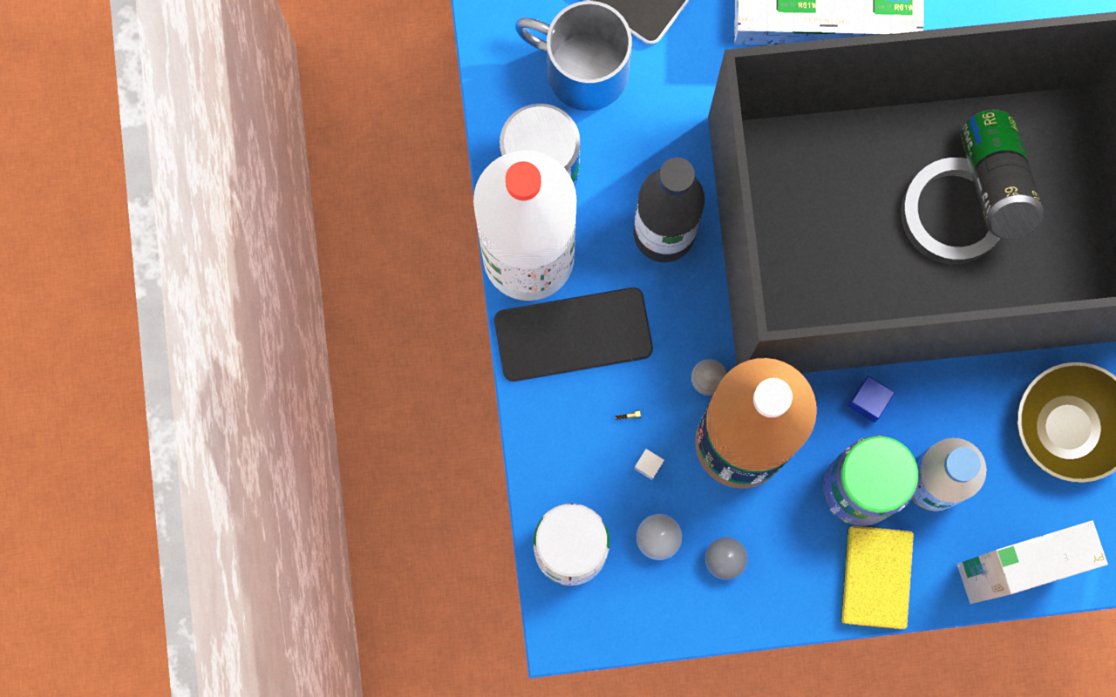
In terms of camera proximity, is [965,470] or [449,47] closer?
[965,470]

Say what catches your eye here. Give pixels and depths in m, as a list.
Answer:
- bottle (669, 212): 1.911 m
- block (649, 464): 2.023 m

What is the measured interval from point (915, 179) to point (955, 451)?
0.301m

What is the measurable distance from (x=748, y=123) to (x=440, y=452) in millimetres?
1020

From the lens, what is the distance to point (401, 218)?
3036mm

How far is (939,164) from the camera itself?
2.063m

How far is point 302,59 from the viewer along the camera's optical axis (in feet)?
10.083

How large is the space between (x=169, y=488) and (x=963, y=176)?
2.850ft

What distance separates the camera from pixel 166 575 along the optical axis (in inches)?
63.41

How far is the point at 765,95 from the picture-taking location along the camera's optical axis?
6.605ft

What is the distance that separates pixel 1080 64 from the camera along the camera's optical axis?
202.0cm

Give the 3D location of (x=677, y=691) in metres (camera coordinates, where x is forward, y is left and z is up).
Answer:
(2.929, -0.162, -0.467)

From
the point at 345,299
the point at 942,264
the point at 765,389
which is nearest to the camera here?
the point at 765,389

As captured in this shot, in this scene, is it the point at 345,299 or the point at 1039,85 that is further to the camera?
the point at 345,299

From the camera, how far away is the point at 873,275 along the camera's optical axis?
2070 millimetres

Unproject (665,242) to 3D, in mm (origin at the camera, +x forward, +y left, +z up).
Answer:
(1986, -99, 98)

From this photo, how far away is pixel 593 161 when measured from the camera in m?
2.091

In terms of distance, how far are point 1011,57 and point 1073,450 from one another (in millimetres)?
377
